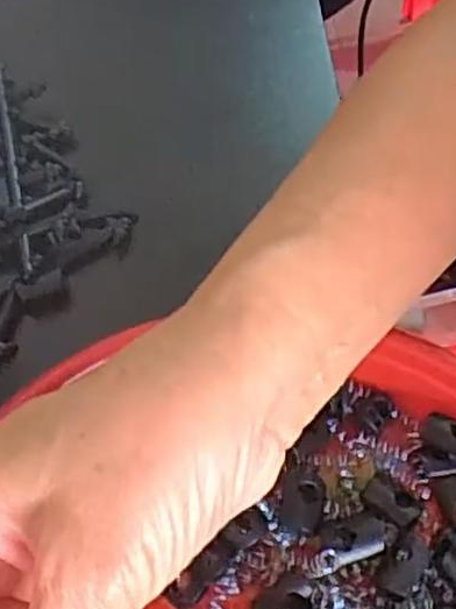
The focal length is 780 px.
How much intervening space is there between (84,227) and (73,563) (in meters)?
0.200

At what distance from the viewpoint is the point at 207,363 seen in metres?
0.182

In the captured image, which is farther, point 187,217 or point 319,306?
point 187,217

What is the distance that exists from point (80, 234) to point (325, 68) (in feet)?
0.508

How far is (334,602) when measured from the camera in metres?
0.249

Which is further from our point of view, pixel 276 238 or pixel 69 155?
pixel 69 155

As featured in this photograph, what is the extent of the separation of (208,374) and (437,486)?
12.5cm

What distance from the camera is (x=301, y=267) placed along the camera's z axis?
20.4cm

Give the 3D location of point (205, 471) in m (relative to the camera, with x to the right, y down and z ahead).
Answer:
(-0.005, 0.038, 0.176)

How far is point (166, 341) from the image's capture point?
0.616 feet

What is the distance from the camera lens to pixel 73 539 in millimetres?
164

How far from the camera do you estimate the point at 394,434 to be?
28.0 centimetres

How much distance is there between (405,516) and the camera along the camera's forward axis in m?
0.261

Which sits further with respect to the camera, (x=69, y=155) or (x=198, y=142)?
(x=198, y=142)

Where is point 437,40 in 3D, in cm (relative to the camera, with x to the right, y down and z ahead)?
(7.5, -9.4, 27.8)

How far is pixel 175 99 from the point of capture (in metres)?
0.415

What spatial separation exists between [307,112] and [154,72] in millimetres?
83

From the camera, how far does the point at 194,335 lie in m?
0.188

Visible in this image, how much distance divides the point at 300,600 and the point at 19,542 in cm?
10.8

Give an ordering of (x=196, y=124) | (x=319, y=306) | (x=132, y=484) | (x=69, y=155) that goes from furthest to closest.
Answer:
1. (x=196, y=124)
2. (x=69, y=155)
3. (x=319, y=306)
4. (x=132, y=484)

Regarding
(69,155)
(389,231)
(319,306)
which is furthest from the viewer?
(69,155)

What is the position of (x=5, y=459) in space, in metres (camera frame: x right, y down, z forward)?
(-0.051, 0.035, 0.179)

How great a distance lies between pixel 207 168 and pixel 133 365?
0.276m
